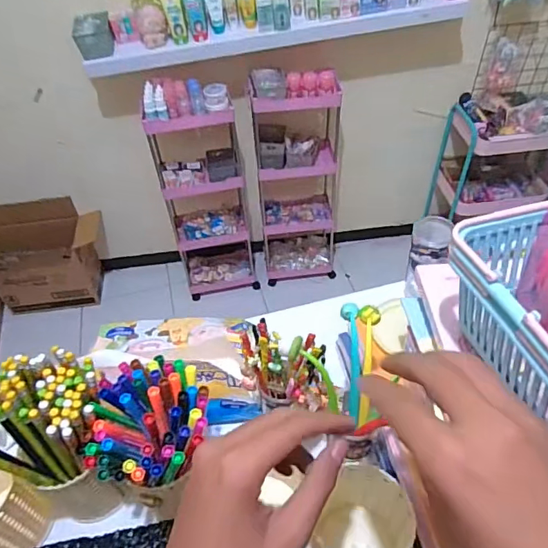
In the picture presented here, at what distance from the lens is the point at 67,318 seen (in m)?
2.001

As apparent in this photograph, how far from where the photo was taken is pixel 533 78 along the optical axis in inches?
68.76

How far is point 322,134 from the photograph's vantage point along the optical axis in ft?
5.862

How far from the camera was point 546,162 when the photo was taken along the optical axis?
6.405 feet

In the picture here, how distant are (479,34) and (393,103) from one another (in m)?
0.368

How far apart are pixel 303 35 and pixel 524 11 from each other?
2.473 ft

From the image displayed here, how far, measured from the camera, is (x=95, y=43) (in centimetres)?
141.6

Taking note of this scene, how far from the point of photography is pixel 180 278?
210.5 centimetres

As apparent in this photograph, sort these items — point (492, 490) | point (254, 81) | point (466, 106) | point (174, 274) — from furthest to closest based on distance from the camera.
point (174, 274)
point (466, 106)
point (254, 81)
point (492, 490)

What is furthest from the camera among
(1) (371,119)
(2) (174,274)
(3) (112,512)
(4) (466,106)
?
(2) (174,274)

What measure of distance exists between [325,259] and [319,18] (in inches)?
38.99

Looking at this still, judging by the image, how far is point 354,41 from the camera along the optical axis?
67.34 inches

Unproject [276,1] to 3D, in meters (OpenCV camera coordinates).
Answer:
(0.008, -0.805, 1.397)

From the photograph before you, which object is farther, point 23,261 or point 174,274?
point 174,274

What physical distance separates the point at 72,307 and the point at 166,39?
45.86 inches

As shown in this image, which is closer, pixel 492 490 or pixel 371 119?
pixel 492 490

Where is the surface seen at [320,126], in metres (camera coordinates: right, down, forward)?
(0.174, -0.556, 1.773)

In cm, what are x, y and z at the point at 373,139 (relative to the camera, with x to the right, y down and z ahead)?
(41.5, -56.0, 196.7)

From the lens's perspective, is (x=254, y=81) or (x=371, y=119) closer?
(x=254, y=81)

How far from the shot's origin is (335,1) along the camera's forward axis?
4.580 ft

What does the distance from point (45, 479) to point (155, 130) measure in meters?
1.281

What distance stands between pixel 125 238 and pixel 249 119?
825 mm

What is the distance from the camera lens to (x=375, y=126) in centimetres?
192.7
